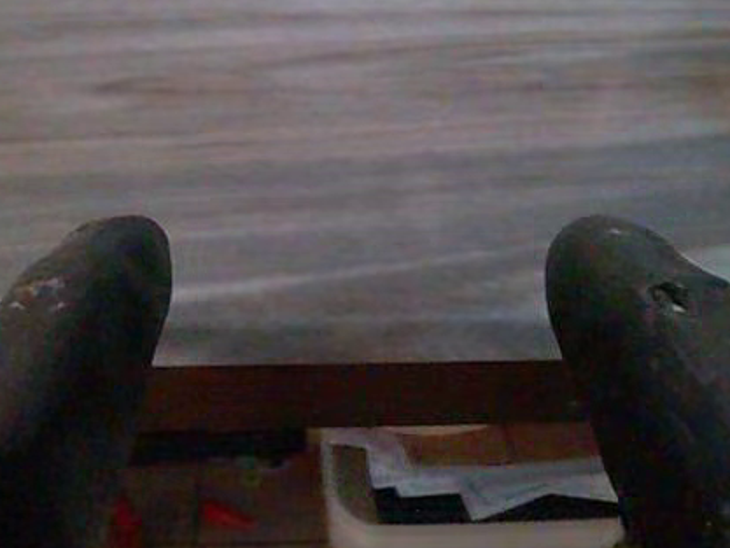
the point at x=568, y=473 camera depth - 25.2 inches
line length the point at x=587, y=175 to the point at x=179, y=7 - 7.8 inches
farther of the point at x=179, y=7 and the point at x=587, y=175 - The point at x=179, y=7
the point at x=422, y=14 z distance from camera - 12.4 inches
